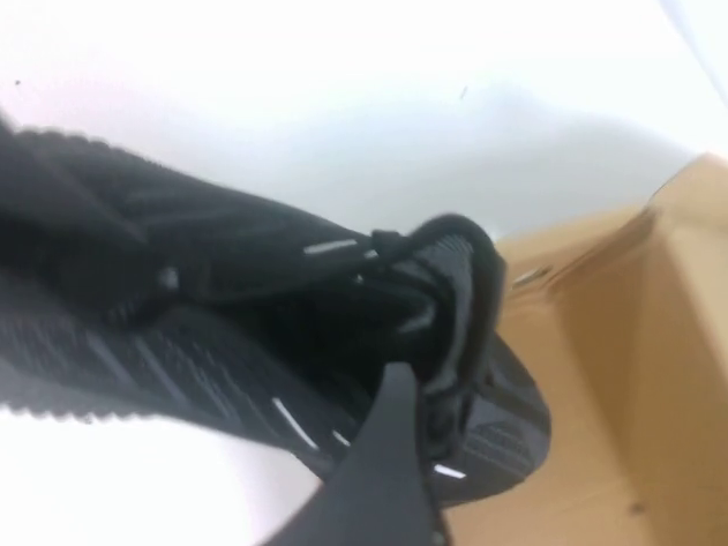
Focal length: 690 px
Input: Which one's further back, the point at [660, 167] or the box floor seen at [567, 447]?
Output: the point at [660, 167]
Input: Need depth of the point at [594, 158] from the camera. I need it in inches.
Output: 21.7 inches
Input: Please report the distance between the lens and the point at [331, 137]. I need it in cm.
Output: 51.6 centimetres
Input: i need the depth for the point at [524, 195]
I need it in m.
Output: 0.527 metres
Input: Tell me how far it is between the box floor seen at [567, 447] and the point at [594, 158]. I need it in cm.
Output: 22.8 centimetres
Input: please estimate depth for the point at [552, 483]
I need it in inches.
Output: 17.6 inches
